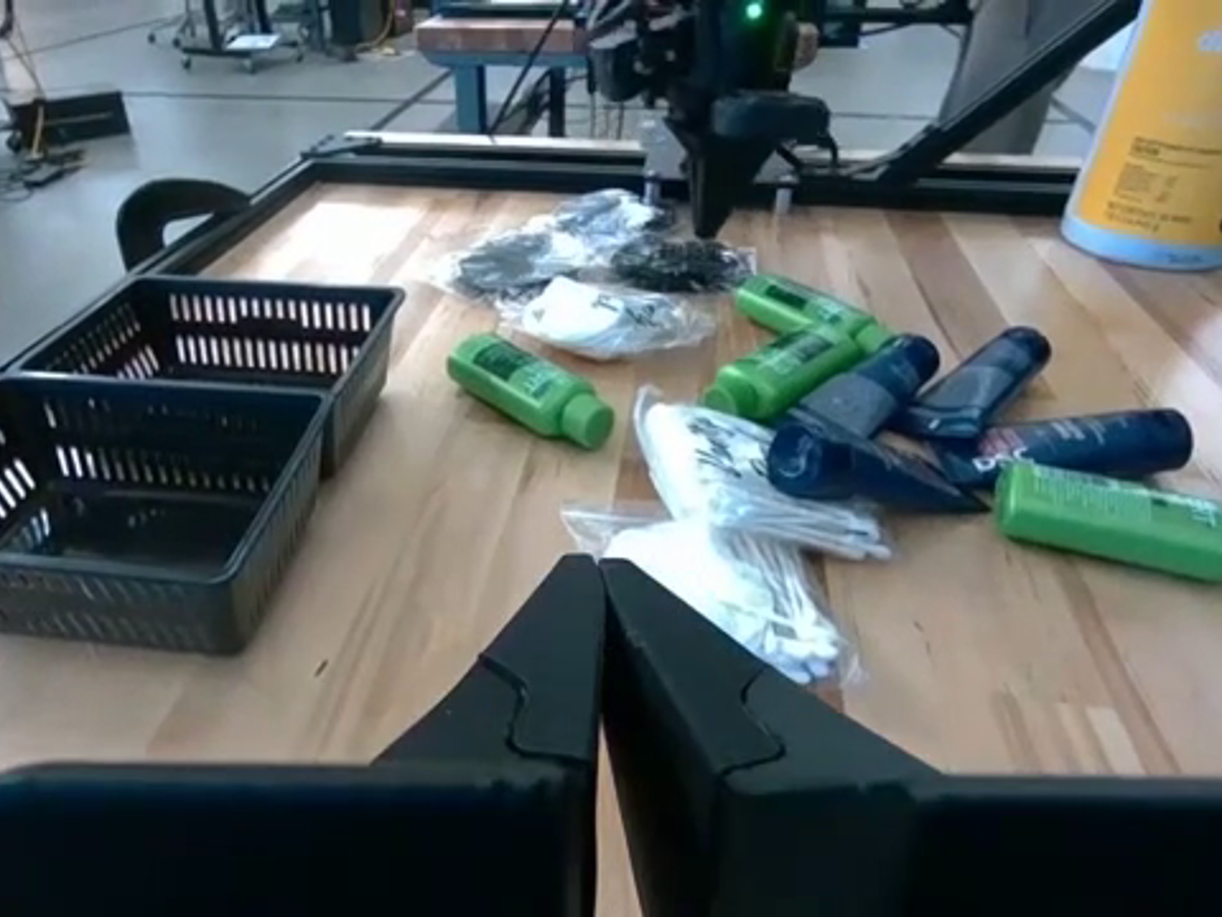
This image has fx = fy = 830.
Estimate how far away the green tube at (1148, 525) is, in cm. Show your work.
Physical size ~ 3.1 cm
Opposite edges: (1140, 564), (1156, 489)
Size in pixels = sqrt((1156 - 1140)**2 + (564 - 489)**2) = 77 px
Distance from the camera = focal length * physical size / size in pixels = 830 * 3.1 / 77 = 33.4 cm
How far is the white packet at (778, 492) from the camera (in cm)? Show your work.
Physical size ~ 10.5 cm
Opposite edges: (639, 444), (879, 528)
Size in pixels = sqrt((879 - 639)**2 + (528 - 444)**2) = 254 px
Distance from the camera = focal length * physical size / size in pixels = 830 * 10.5 / 254 = 34.3 cm
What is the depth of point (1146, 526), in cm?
32.3
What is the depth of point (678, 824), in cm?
6.8
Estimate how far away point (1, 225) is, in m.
3.602
